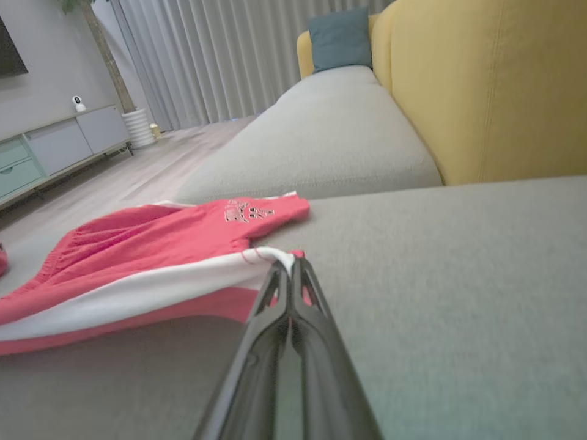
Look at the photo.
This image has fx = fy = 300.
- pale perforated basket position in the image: no pale perforated basket visible
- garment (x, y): (190,232)
